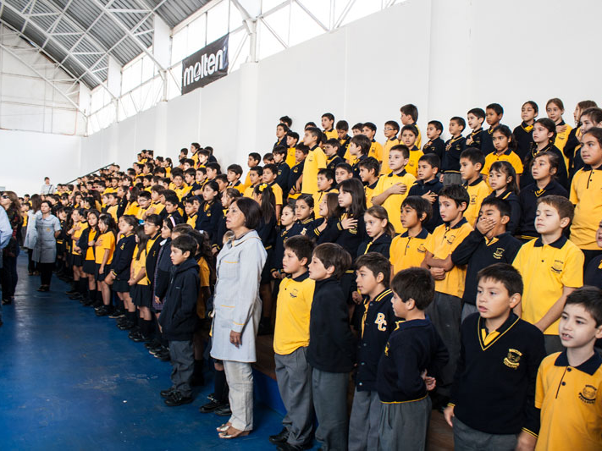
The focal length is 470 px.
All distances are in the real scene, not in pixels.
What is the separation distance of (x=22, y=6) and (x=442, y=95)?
2094 cm

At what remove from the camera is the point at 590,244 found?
3.42 m

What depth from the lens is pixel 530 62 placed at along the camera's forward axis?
5682 millimetres

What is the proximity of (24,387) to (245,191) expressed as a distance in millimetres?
3713

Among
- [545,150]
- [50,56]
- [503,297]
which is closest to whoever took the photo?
[503,297]

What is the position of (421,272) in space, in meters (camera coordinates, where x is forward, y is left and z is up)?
(2.51, -0.64, -0.25)

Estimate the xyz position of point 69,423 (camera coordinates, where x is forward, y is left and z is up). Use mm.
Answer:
(3587, 1750, -1496)

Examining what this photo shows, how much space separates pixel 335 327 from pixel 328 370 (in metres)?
0.27

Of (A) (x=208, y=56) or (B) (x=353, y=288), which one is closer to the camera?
(B) (x=353, y=288)

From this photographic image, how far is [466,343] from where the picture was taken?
7.59 feet

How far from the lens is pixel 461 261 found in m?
3.28

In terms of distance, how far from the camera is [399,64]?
23.9 ft

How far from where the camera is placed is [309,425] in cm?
321

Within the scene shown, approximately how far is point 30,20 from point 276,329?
1999cm

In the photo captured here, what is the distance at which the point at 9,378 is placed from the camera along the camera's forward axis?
4.47 metres

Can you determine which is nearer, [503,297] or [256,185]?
[503,297]

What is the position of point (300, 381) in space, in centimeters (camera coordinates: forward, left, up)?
(322, 0, -107)

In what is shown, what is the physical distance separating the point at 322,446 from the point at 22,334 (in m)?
4.54

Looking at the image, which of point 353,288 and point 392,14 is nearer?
point 353,288

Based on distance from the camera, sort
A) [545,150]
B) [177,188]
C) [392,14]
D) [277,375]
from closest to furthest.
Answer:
[277,375]
[545,150]
[392,14]
[177,188]

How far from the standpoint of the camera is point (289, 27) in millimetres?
10233

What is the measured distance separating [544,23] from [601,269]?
13.5 feet

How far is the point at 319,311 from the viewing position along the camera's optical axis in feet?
9.93
